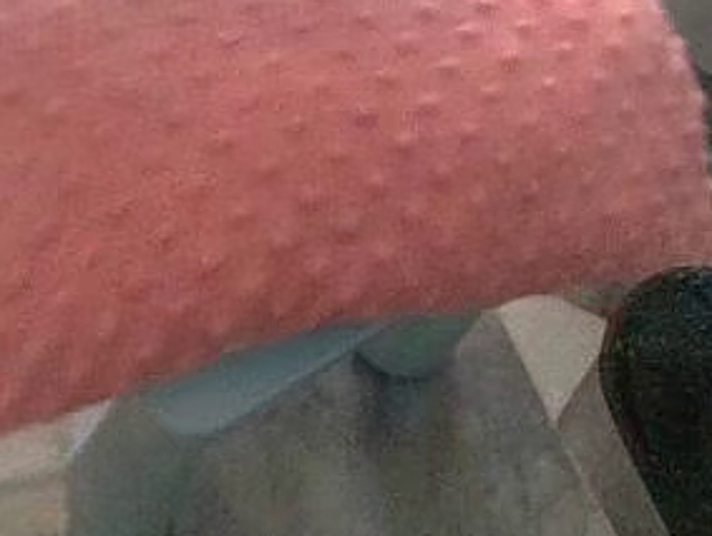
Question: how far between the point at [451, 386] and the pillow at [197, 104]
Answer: Approx. 0.477 metres.

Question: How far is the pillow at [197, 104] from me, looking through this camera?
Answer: Approx. 0.373 metres.

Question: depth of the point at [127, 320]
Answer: Approx. 0.359 metres.

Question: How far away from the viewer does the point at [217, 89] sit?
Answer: Approx. 0.378 metres.

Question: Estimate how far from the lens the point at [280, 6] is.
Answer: Approx. 0.400 metres.

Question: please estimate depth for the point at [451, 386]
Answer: Approx. 0.805 metres.

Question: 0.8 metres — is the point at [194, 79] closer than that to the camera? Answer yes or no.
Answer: Yes.

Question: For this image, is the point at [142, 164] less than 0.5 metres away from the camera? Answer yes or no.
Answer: Yes.

